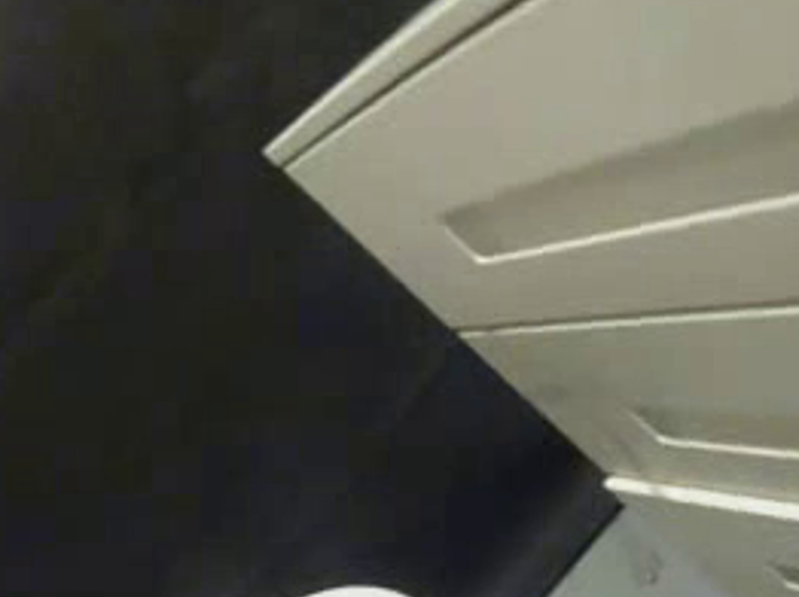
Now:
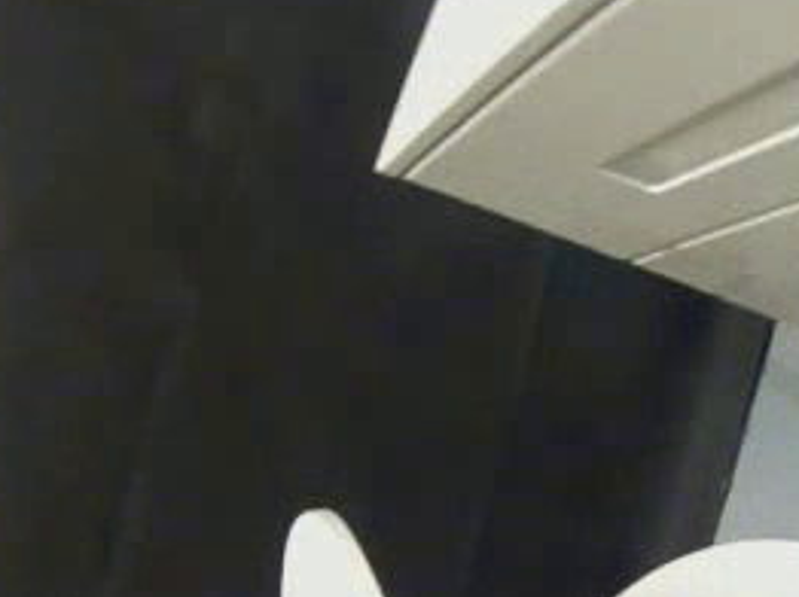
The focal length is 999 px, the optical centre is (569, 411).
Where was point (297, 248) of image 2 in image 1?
[236, 227]
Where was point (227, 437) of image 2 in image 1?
[84, 370]
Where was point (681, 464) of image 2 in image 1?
[503, 574]
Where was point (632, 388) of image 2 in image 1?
[490, 482]
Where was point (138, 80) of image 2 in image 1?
[175, 17]
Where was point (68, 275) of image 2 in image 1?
[21, 162]
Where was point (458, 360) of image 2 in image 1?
[324, 379]
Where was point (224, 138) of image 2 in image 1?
[219, 98]
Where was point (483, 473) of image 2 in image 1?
[295, 491]
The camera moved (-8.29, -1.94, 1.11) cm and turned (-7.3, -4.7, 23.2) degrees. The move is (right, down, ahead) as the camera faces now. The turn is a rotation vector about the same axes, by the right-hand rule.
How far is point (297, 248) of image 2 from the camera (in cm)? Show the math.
Same point in image 1: (236, 227)
Lens distortion: too large to triangulate
Depth ≈ 95.1 cm
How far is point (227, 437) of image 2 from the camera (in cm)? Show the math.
Same point in image 1: (84, 370)
Lens distortion: too large to triangulate
Depth ≈ 92.8 cm
